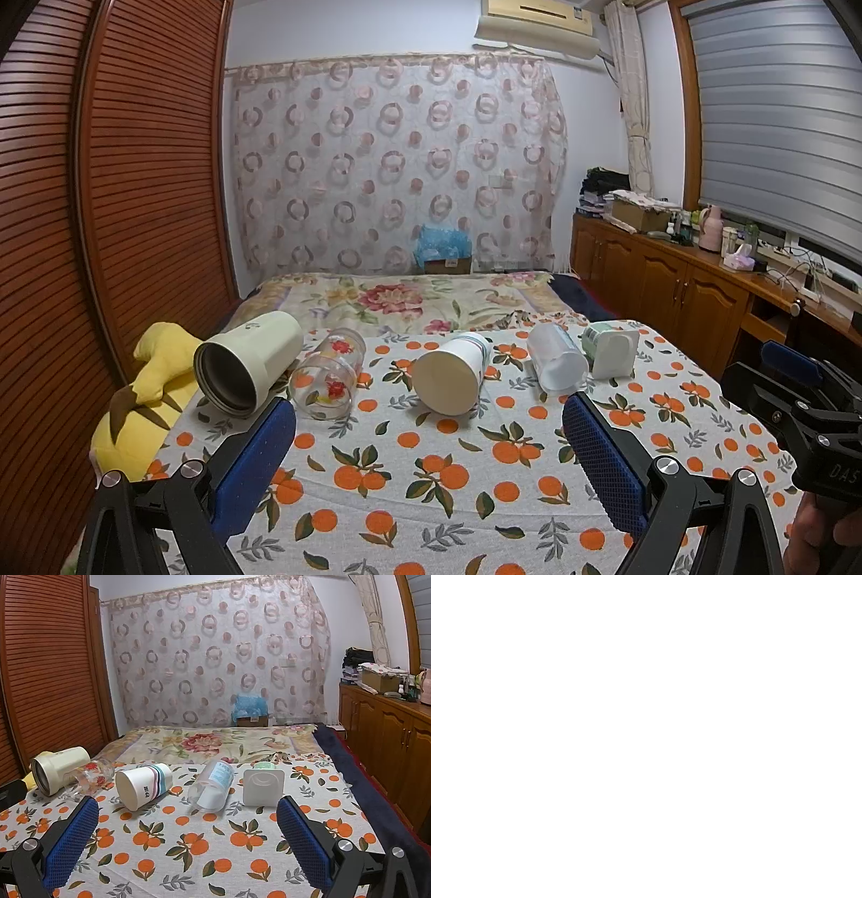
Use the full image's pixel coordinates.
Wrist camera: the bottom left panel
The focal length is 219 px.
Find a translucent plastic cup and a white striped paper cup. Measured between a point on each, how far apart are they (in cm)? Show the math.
Translucent plastic cup: pixel (211, 785), depth: about 31.2 cm
White striped paper cup: pixel (142, 783), depth: about 33.6 cm
Offset across the image: about 10.5 cm
Depth offset = 33.6 - 31.2 = 2.4 cm
Total distance = sqrt(offset across the image^2 + depth offset^2) = sqrt(10.5^2 + 2.4^2) = 10.8 cm
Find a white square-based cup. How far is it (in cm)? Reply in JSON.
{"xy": [261, 787], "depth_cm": 31.3}
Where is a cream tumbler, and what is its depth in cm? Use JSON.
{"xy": [59, 770], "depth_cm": 40.8}
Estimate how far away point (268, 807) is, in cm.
31.3
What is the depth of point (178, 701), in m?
2.312
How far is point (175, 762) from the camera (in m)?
1.142
